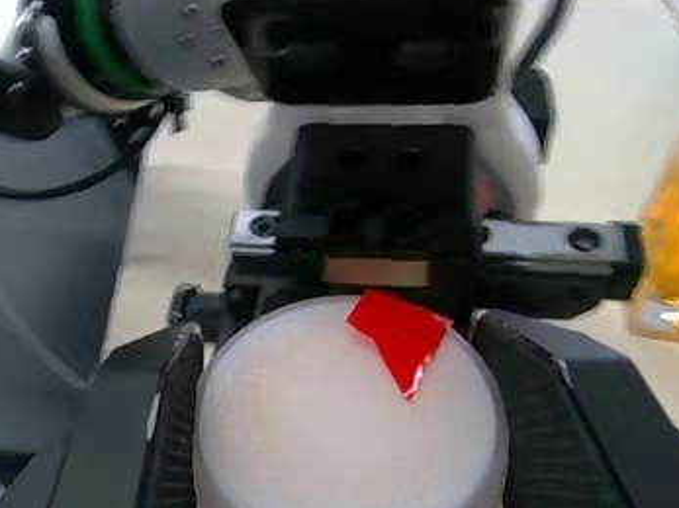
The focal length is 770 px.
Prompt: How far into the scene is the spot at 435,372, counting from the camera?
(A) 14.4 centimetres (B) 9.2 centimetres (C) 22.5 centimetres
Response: (B)

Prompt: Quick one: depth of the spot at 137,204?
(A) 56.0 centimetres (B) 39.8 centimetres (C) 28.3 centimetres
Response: (B)

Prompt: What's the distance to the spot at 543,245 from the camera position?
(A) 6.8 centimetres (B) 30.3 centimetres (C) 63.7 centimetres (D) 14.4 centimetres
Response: (D)

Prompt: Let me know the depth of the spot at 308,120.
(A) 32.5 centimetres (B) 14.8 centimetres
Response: (B)

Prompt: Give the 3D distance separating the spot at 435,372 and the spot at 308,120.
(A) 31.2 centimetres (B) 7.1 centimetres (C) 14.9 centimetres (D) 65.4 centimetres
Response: (B)

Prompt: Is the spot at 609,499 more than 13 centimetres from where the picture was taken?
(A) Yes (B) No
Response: (B)

